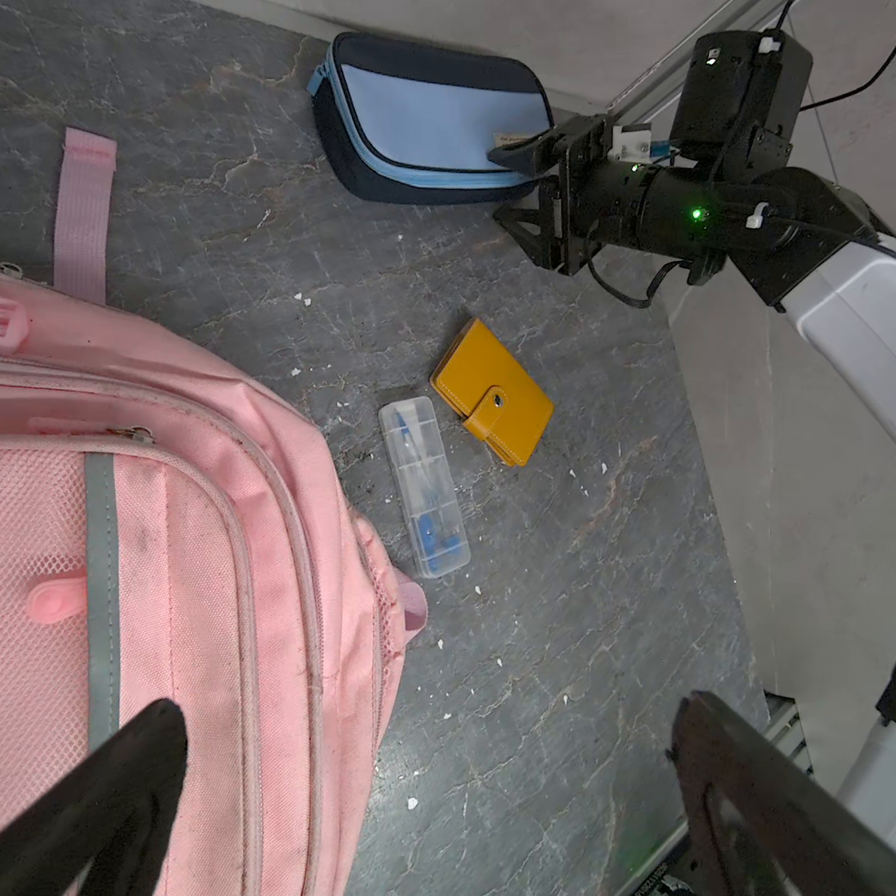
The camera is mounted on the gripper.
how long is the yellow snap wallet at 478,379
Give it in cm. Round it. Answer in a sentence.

Measured end to end, the yellow snap wallet at 478,379 is approximately 11 centimetres.

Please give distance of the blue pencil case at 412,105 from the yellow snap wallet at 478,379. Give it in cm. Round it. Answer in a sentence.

A string stretched from the blue pencil case at 412,105 to the yellow snap wallet at 478,379 would measure 21 centimetres.

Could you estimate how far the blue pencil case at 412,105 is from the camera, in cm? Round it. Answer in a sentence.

The camera's distance to the blue pencil case at 412,105 comes out to 42 centimetres.

